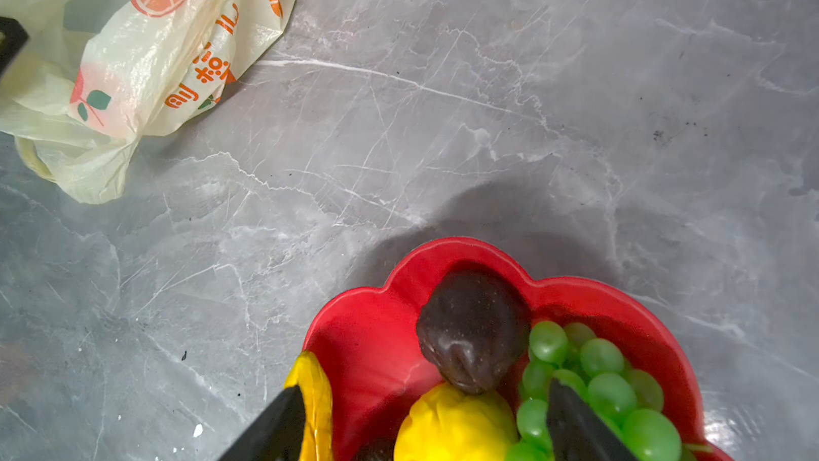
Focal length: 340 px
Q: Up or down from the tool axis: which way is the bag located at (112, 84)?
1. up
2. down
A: 1
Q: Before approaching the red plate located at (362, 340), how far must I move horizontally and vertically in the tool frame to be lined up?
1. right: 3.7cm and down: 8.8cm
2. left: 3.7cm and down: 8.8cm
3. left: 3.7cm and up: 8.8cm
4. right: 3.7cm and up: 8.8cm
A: 2
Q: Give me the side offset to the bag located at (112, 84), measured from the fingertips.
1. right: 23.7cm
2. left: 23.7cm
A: 2
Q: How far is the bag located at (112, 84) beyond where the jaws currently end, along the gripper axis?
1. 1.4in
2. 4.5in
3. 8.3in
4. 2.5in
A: 3
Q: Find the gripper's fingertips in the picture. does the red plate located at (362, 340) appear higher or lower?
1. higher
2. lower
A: 1
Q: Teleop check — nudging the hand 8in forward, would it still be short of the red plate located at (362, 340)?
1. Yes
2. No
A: 2
